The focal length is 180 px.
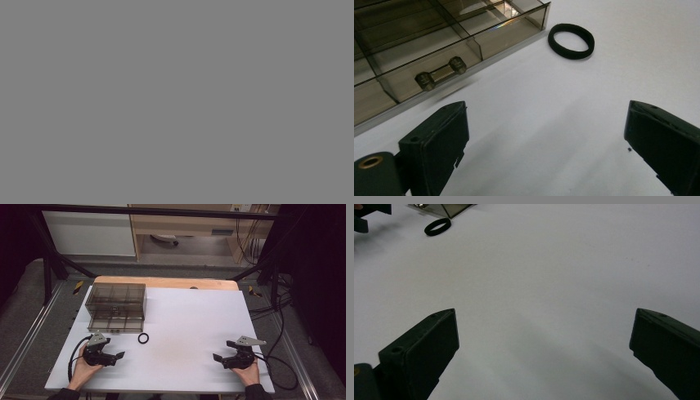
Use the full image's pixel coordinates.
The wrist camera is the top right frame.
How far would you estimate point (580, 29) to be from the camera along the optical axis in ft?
0.615

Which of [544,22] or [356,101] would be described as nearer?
[356,101]

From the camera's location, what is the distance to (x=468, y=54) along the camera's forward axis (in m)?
0.140

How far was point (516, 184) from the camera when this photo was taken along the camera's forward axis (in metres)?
0.109

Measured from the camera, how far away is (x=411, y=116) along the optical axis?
127 millimetres

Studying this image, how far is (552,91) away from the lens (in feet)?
0.487

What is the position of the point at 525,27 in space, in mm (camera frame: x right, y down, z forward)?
(-1, -65, 163)

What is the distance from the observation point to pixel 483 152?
11.8 centimetres

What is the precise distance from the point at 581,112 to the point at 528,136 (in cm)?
4.7

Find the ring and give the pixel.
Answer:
(571, 40)

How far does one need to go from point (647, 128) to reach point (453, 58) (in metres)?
0.126

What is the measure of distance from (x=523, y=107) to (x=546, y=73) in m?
0.041

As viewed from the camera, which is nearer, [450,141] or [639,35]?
[450,141]

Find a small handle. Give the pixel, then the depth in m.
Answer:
(440, 73), 0.128 m

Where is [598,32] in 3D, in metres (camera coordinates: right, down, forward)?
(0.079, -0.073, 0.196)

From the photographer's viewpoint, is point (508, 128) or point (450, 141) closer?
point (450, 141)

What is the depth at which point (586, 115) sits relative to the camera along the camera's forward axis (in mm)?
139

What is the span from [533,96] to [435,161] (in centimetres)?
9.4

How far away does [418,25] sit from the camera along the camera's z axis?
0.174 metres
